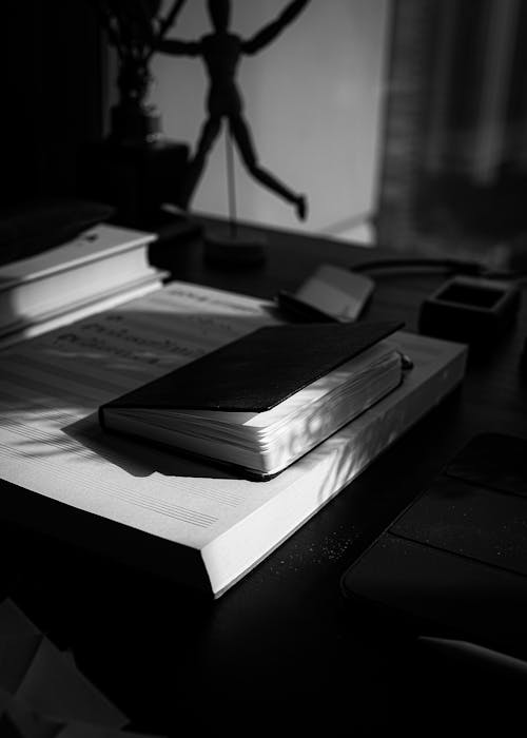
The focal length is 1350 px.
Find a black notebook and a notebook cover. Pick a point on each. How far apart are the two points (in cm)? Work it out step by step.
Black notebook: at (264, 394), depth ≈ 64.1 cm
Notebook cover: at (258, 367), depth ≈ 67.5 cm
Difference across the image ≈ 1.3 cm
Depth difference = 67.5 − 64.1 = 3.4 cm
Total distance = √(difference across the image² + depth difference²) = √(1.3² + 3.4²) = 3.6 cm
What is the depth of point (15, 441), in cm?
66.0
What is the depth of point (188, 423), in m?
0.645
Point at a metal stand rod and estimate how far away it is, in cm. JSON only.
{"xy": [231, 185], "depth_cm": 99.1}
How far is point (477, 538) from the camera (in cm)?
61.9
